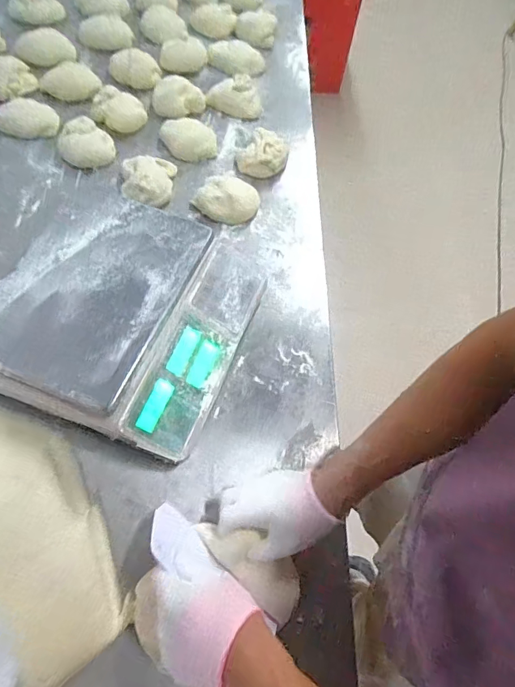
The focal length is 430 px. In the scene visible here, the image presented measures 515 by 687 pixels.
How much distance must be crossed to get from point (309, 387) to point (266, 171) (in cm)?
44.8

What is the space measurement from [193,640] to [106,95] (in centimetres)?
98.4

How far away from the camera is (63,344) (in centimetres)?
55.3

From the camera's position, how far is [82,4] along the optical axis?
45.67 inches

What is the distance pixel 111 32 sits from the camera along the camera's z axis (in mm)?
1025

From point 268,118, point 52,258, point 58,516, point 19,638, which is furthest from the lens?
point 268,118

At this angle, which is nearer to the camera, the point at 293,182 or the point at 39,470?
the point at 39,470

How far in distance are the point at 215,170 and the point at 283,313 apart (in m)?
0.352

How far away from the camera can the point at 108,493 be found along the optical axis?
592 mm

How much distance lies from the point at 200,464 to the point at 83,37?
1060 mm

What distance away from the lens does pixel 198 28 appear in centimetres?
112.3

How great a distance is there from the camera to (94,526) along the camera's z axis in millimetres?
563

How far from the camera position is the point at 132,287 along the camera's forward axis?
1.932 feet

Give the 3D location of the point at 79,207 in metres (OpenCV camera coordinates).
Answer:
(-0.273, -0.208, 0.664)

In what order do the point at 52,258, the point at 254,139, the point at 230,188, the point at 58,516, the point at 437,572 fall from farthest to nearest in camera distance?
the point at 254,139 → the point at 230,188 → the point at 52,258 → the point at 58,516 → the point at 437,572

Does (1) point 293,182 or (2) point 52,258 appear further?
(1) point 293,182

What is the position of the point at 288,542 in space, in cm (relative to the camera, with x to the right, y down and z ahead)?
(3.6, 23.1, 50.2)

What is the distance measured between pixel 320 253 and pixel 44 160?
0.577 m

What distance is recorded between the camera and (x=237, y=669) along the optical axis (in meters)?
0.351

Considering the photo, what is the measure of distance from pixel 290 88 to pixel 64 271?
2.426 feet

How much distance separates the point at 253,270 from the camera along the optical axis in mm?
695

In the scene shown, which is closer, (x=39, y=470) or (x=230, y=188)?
(x=39, y=470)

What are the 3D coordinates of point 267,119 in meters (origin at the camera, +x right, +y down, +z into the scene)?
(0.024, -0.504, 0.972)
